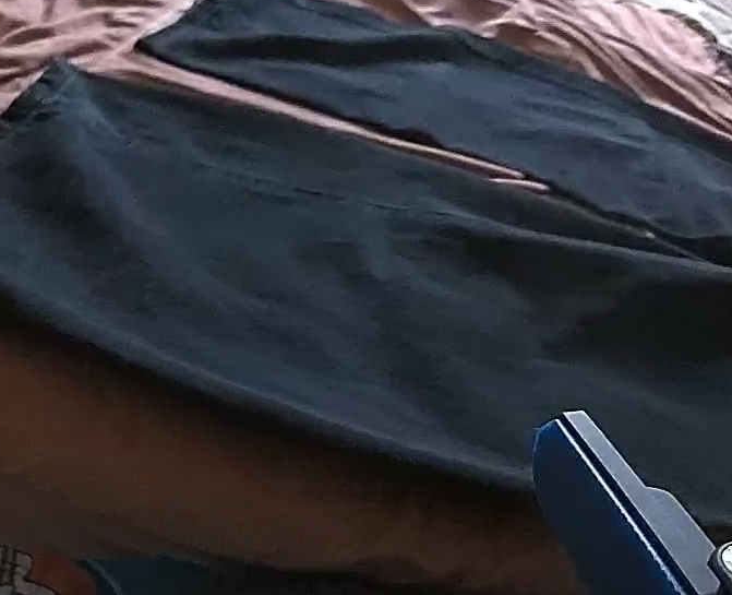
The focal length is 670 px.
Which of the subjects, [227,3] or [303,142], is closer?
[303,142]

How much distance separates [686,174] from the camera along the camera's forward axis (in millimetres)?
555

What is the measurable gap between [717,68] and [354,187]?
30.06 inches

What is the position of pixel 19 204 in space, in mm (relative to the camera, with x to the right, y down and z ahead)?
(-167, -43, 292)

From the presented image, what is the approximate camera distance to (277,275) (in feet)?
1.01

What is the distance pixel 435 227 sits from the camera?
0.37 metres

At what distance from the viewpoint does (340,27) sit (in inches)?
23.18

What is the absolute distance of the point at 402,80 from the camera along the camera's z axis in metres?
0.53

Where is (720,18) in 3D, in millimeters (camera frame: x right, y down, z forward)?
(767, -542, 1175)

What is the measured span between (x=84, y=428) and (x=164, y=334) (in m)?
0.05

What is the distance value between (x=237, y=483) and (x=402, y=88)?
37.4 cm

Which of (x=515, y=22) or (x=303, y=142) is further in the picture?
(x=515, y=22)

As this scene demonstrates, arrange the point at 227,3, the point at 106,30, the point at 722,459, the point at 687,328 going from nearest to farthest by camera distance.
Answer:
the point at 722,459
the point at 687,328
the point at 106,30
the point at 227,3

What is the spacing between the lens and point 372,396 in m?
0.27

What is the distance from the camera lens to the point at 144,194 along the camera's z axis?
32.3cm

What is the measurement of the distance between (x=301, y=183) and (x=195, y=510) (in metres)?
0.20

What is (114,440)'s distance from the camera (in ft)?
0.74

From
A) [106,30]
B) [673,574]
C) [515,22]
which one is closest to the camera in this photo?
[673,574]

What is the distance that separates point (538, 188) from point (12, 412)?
36.1 cm

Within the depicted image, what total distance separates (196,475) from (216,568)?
0.05 metres

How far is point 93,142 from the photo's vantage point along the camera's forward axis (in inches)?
13.39

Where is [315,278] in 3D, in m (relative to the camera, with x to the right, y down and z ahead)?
(-0.023, -0.009, 0.313)
